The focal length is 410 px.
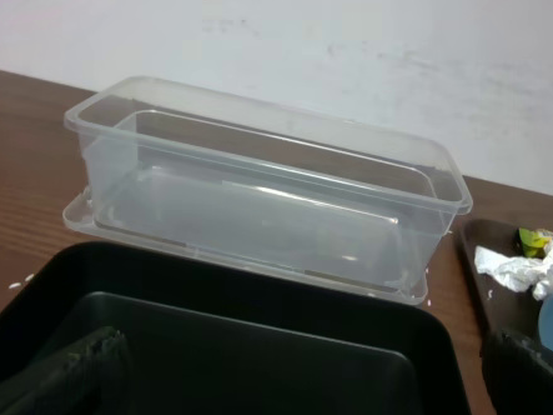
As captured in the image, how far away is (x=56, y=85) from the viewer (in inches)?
24.42

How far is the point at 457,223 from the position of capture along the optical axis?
47.4 cm

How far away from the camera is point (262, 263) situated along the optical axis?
1.167 feet

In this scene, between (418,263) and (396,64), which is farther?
(396,64)

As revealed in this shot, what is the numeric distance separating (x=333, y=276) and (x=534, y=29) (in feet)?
1.38

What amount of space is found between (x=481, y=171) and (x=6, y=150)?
61.7cm

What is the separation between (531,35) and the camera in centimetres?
49.1

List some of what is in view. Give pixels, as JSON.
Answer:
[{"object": "clear tub", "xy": [265, 193]}]

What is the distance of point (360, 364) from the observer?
28.5 centimetres

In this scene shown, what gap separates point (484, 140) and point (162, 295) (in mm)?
498

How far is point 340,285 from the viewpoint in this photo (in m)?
0.35

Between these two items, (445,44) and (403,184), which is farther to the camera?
(445,44)

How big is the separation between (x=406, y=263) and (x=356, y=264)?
0.140ft

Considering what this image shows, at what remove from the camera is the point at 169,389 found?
25.0 cm

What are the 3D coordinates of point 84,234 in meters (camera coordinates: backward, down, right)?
(-0.359, 0.023, -0.164)

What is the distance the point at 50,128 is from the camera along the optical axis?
508mm

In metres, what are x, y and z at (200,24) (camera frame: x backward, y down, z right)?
(-0.551, -0.246, -0.101)

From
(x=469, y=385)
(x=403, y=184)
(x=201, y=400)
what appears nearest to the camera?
(x=201, y=400)
